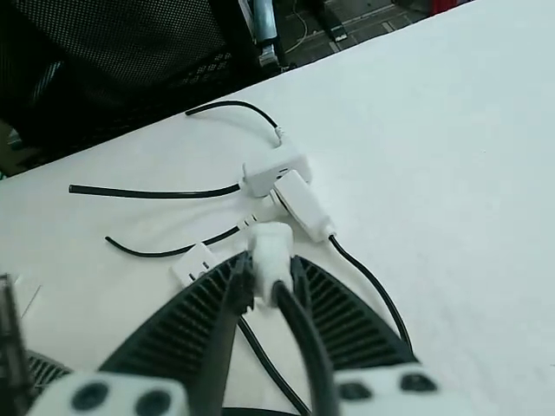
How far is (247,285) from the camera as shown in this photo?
0.121 m

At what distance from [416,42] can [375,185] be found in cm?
19.0

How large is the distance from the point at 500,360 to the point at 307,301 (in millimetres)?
164

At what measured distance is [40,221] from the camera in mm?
373

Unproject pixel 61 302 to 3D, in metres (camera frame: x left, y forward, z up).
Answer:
(0.174, 0.307, -0.074)

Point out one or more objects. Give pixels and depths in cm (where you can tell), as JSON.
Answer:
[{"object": "white socket block", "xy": [193, 261], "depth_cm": 27.5}, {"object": "white two-prong plug", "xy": [270, 240]}]

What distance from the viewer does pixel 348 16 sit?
5.714ft

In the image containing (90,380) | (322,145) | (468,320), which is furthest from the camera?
(322,145)

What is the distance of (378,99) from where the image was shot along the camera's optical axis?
362mm

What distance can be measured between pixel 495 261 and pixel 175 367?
0.225 m

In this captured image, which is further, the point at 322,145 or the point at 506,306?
the point at 322,145

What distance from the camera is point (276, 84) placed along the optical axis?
41.3 centimetres

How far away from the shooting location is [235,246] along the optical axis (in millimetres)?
299

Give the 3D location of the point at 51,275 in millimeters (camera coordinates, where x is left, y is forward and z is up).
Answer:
(194, 327, -56)

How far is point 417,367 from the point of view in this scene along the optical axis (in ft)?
0.263

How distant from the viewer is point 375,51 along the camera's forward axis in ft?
1.331

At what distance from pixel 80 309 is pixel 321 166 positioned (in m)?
0.219

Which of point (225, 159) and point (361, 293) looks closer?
point (361, 293)
